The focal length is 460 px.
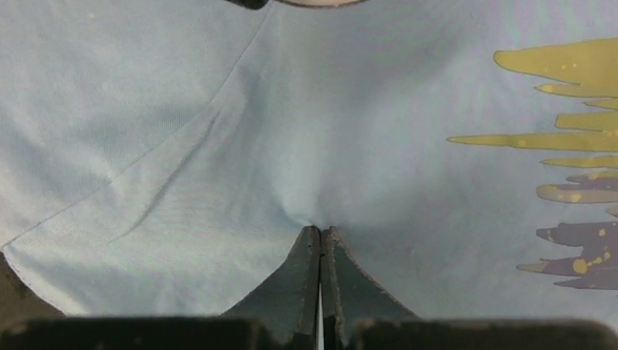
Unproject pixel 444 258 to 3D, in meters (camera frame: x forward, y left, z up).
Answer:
(0.149, -0.045, -0.028)

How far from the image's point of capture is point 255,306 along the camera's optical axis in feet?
0.272

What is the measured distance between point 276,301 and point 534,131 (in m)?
0.108

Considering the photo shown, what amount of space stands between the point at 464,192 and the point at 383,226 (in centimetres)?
2.9

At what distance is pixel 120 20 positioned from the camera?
0.489 ft

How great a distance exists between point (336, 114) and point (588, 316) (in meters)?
0.109

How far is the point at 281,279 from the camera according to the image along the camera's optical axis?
0.321 feet

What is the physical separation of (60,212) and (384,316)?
0.120 m

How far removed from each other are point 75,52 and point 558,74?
0.157m

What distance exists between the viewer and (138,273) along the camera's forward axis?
154mm

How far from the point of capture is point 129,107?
0.491ft

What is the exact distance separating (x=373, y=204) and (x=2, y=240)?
0.408ft

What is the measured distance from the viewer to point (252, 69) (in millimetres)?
148

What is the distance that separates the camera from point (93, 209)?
150 mm

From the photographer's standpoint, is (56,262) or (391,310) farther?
(56,262)

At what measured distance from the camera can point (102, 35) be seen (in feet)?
0.491

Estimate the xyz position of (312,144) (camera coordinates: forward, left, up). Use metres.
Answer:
(0.148, -0.001, 0.010)

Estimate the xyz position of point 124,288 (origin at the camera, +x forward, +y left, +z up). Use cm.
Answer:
(15.5, 6.2, -3.8)

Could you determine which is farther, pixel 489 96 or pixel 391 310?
pixel 489 96

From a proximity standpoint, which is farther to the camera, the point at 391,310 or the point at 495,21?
the point at 495,21

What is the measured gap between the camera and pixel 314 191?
0.489 ft
